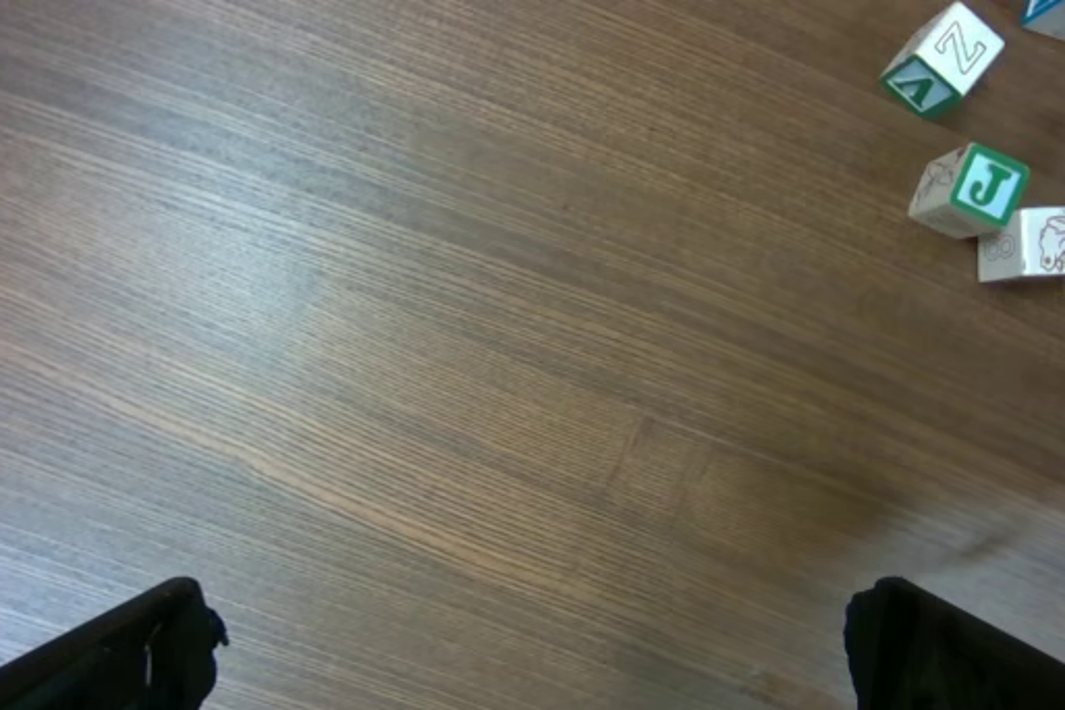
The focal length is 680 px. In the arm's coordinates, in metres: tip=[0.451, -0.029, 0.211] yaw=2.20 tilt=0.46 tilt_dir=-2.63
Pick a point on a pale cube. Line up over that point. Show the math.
Pale cube: pixel (1041, 248)
Spot straight below the gripper: (510, 445)
Offset right in the picture ≈ 0.238 m
Offset up in the picture ≈ 0.094 m
Picture right, in the arm's axes = (cos(yaw), sin(yaw)) = (cos(2.20), sin(2.20)) = (-0.589, 0.808)
Picture up, in the arm's axes = (-sin(yaw), cos(yaw)) = (-0.808, -0.589)
Move = offset right × picture right + offset up × picture up = 0.238 × (-0.589, 0.808) + 0.094 × (-0.808, -0.589) = (-0.216, 0.137) m
Target = tip + move = (0.451, -0.029) + (-0.216, 0.137) = (0.235, 0.108) m
Distance to move = √((-0.216)² + 0.137²) = 0.256 m
Lined up before the move (within 0.02 m)? 0.256 ≥ 0.02, so no
